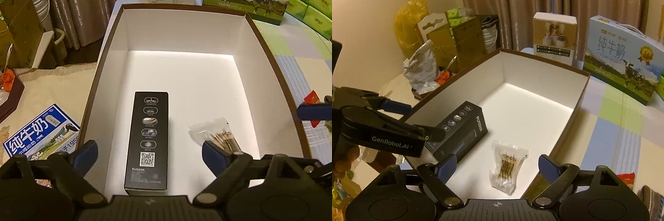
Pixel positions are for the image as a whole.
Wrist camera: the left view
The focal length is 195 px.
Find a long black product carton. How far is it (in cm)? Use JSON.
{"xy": [148, 139], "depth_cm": 21.0}
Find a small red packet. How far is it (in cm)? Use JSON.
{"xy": [311, 97], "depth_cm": 29.7}
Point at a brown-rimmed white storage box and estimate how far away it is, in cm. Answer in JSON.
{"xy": [114, 40], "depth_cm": 29.0}
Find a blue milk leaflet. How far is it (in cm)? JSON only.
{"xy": [41, 136], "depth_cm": 47.8}
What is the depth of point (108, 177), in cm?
25.6
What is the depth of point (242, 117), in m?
0.310
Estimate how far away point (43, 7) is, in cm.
105.4
